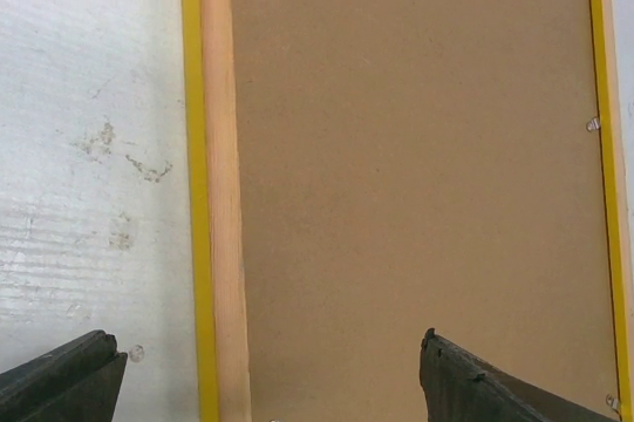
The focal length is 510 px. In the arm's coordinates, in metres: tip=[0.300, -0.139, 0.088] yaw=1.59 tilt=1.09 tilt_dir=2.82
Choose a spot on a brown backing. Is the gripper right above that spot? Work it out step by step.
Brown backing: at (423, 194)
Going straight down, the gripper lands at: (177, 340)
Offset right in the image ~ 0.137 m
Offset up in the image ~ 0.081 m
Image right, in the arm's axes = (cos(yaw), sin(yaw)) = (cos(1.59), sin(1.59)) = (-0.019, 1.000)
Image up, in the arm's axes = (-sin(yaw), cos(yaw)) = (-1.000, -0.019)
Move = offset right * image right + offset up * image up = 0.137 * (-0.019, 1.000) + 0.081 * (-1.000, -0.019) = (-0.084, 0.135) m
New position = tip + move = (0.300, -0.139) + (-0.084, 0.135) = (0.216, -0.004) m
Length of the move = sqrt((-0.084)**2 + 0.135**2) = 0.159 m
Lined up (within 0.02 m)? 0.159 >= 0.02, so no
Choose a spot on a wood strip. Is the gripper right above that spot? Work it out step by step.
Wood strip: at (602, 26)
Going straight down, the gripper lands at: (177, 340)
Offset right in the image ~ 0.322 m
Offset up in the image ~ 0.239 m
Image right, in the arm's axes = (cos(yaw), sin(yaw)) = (cos(1.59), sin(1.59)) = (-0.019, 1.000)
Image up, in the arm's axes = (-sin(yaw), cos(yaw)) = (-1.000, -0.019)
Move = offset right * image right + offset up * image up = 0.322 * (-0.019, 1.000) + 0.239 * (-1.000, -0.019) = (-0.245, 0.317) m
New position = tip + move = (0.300, -0.139) + (-0.245, 0.317) = (0.055, 0.178) m
Length of the move = sqrt((-0.245)**2 + 0.317**2) = 0.401 m
Lined up (within 0.02 m)? 0.401 >= 0.02, so no
